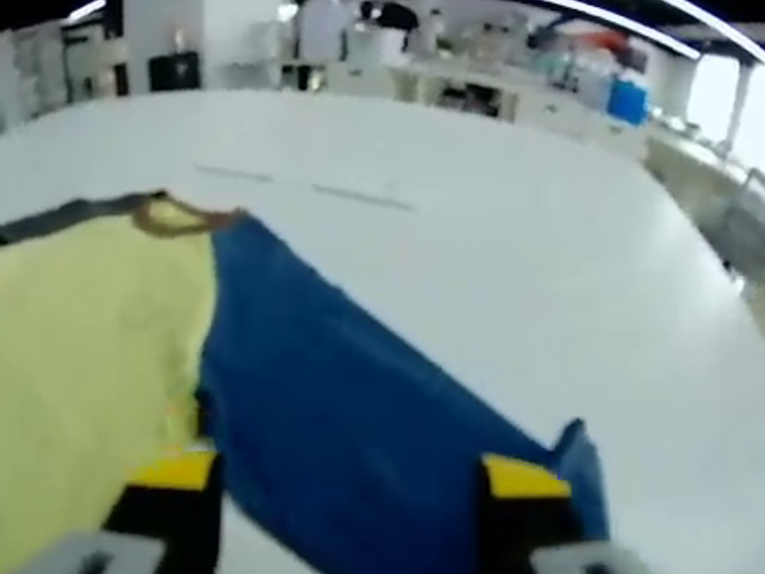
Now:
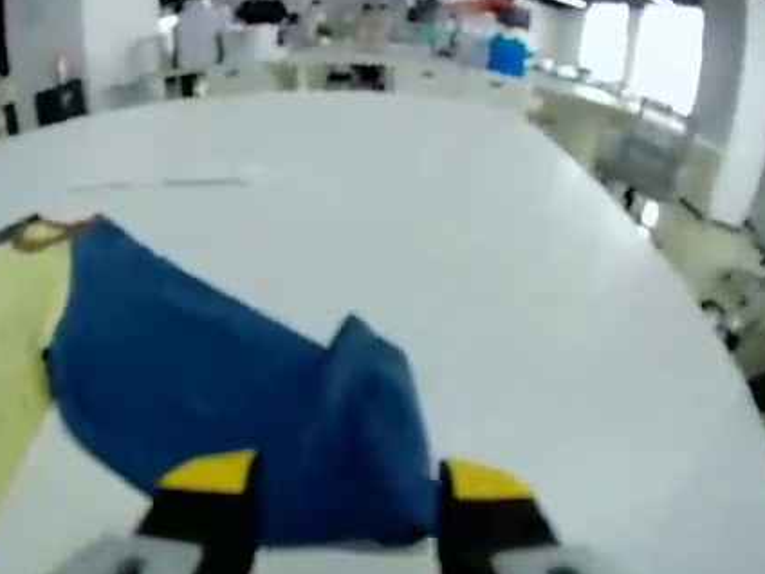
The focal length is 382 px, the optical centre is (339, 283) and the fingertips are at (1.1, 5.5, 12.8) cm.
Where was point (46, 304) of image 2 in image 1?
[186, 308]
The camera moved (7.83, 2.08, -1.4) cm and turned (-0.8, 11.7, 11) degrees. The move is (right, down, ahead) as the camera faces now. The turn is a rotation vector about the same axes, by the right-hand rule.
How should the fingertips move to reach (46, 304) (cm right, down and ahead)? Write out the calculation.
Match in image 1: (186, 308)
Lens distortion: too large to triangulate
Depth ≈ 21.9 cm
Right of the camera ≈ -21.5 cm
Down from the camera ≈ 1.5 cm
Offset = (right, down, depth) − fingertips = (-21.5, 1.5, 21.9) − (1.1, 5.5, 12.8) = (-22.6, -4.0, 9.1) cm
Between the fingers? no
